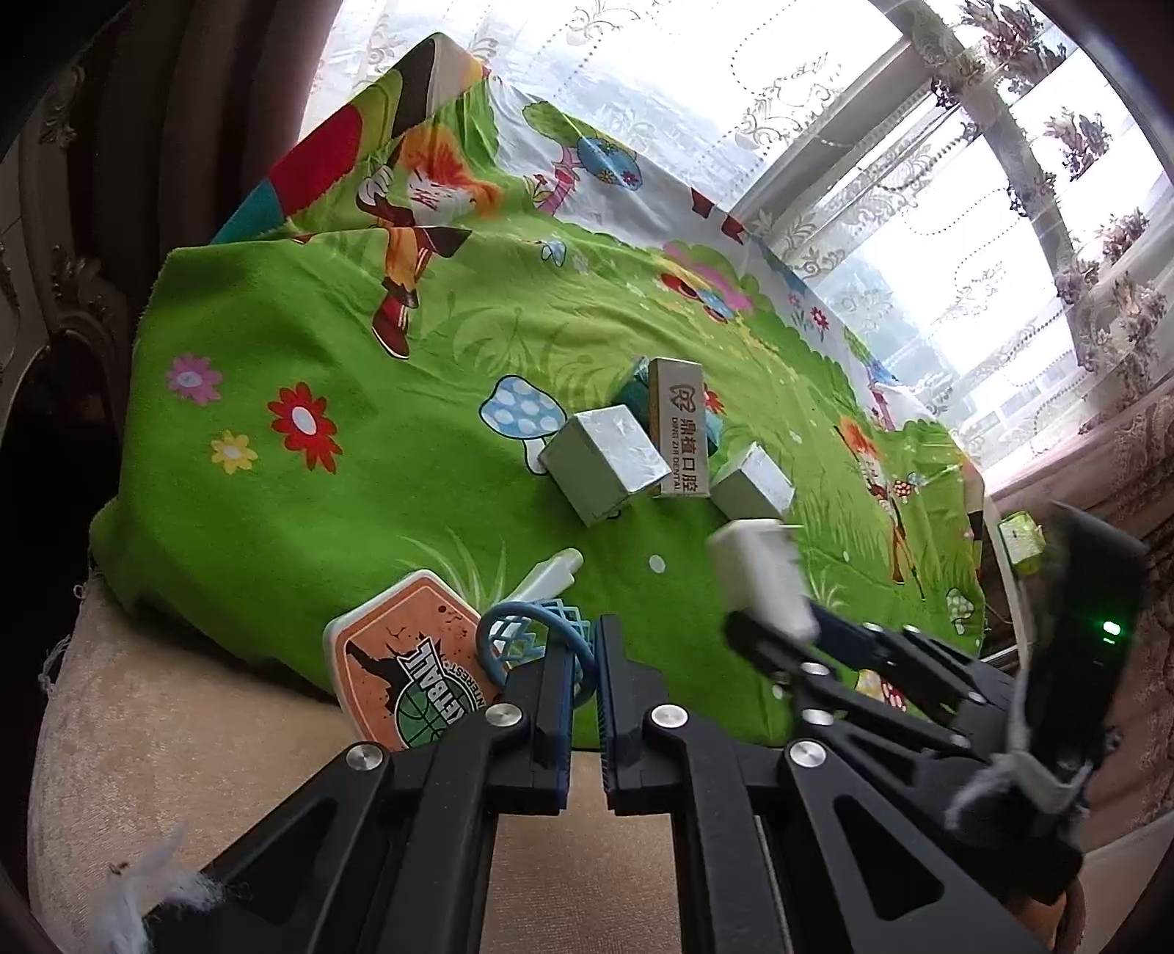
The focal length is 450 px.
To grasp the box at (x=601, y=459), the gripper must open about 4.9 cm.
